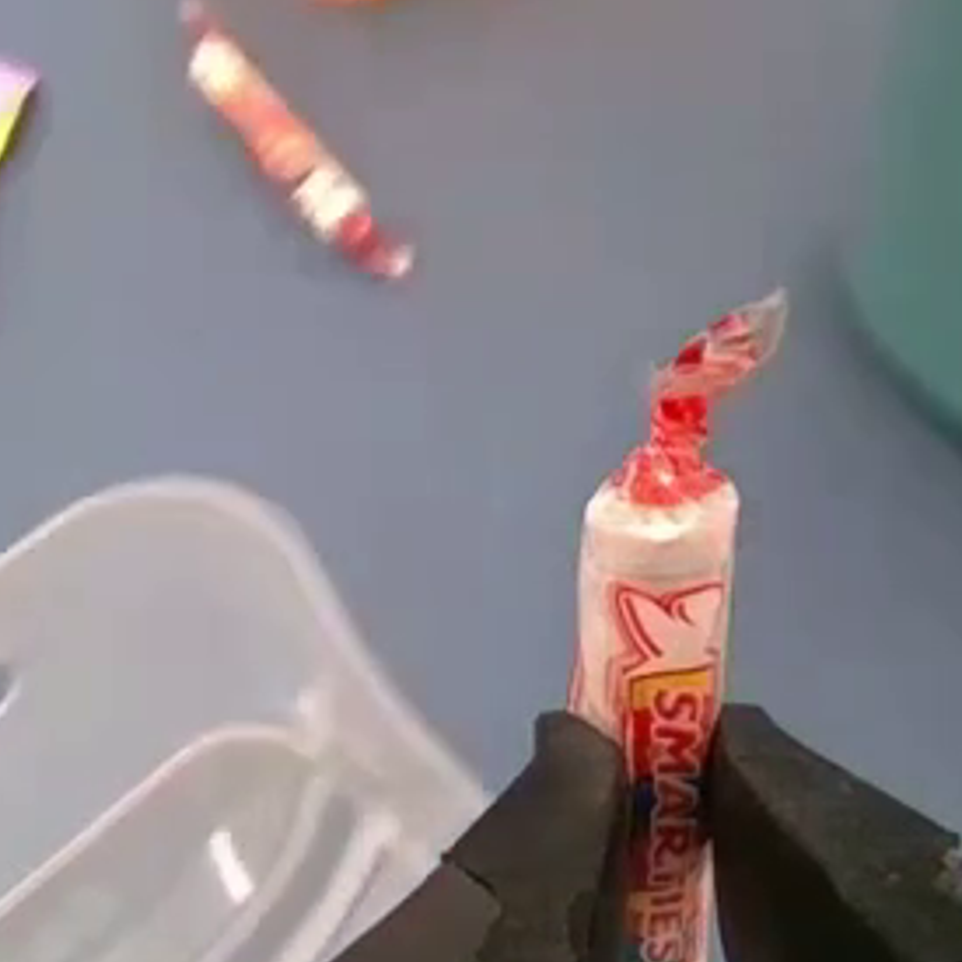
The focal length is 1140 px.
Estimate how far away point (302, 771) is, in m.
0.225
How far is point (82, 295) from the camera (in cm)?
26.0
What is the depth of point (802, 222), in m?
0.288
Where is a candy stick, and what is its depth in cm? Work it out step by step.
Position in the image: (652, 687)
Opposite edges: (572, 680), (721, 696)
Size in the image = √((721 - 572)² + (696 - 680)²) = 150 px
Real size ≈ 1.3 cm
Distance from the camera = focal length × real size / size in the image = 1140 × 1.3 / 150 = 9.9 cm
